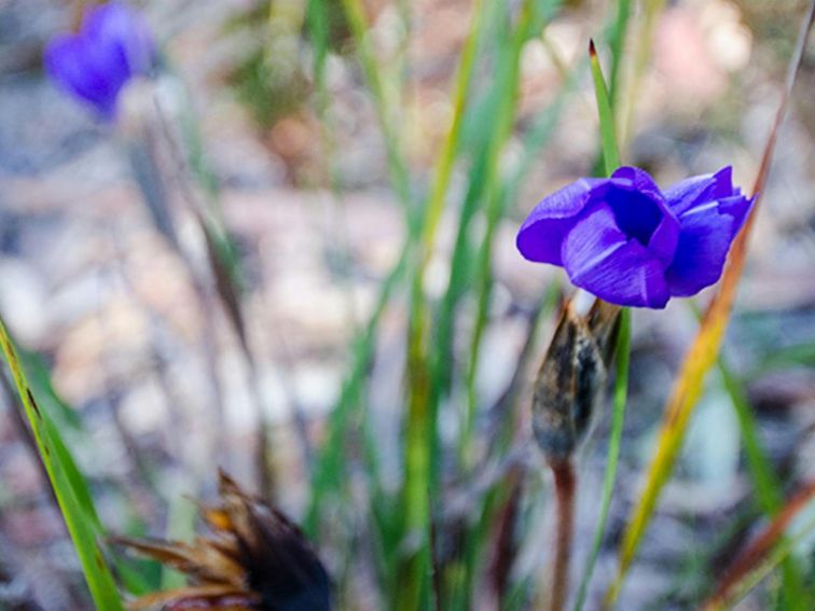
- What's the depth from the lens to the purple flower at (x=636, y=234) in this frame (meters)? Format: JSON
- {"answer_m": 0.213}
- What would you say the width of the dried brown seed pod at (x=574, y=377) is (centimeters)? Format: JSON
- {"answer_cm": 0.9}
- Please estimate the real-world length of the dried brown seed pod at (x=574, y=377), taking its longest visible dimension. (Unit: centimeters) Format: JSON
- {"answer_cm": 2.4}
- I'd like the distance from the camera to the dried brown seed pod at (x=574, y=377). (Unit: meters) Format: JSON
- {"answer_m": 0.231}
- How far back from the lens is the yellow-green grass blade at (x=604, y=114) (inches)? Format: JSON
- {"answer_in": 8.6}
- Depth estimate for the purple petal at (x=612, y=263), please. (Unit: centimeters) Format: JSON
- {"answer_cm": 20.5}
